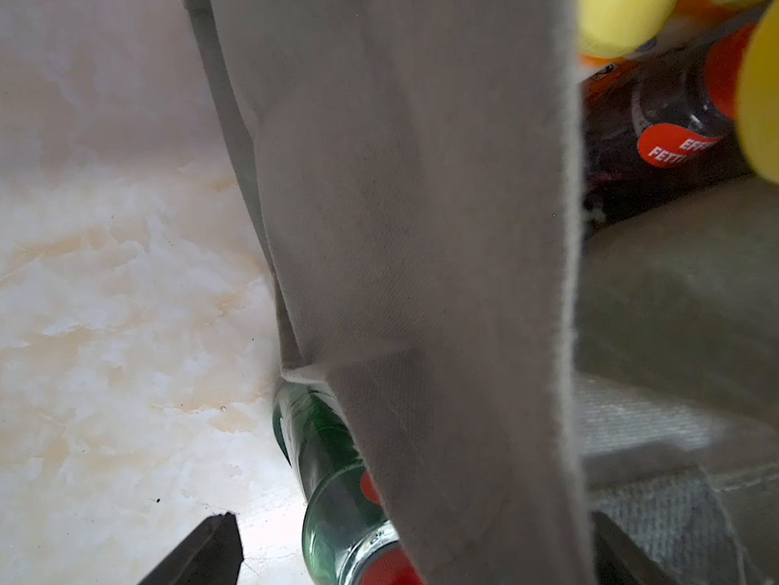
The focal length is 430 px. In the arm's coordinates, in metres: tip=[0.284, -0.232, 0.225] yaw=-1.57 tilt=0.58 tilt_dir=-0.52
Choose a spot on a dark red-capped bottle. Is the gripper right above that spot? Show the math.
Dark red-capped bottle: at (345, 530)
Where the gripper would land: (341, 444)
Gap right in the picture: about -0.003 m
Gap up in the picture: about -0.021 m
Picture right, in the arm's axes = (cos(yaw), sin(yaw)) = (cos(-1.57), sin(-1.57)) = (0.001, -1.000)
Picture up, in the arm's axes = (-sin(yaw), cos(yaw)) = (1.000, 0.001)
Move = gap right * picture right + gap up * picture up = -0.003 * (0.001, -1.000) + (-0.021) * (1.000, 0.001) = (-0.021, 0.003) m
Target = tip + move = (0.284, -0.232) + (-0.021, 0.003) = (0.263, -0.229) m
Length of the move = sqrt((-0.021)^2 + 0.003^2) = 0.021 m
Lined up (within 0.02 m)? 0.021 >= 0.02, so no
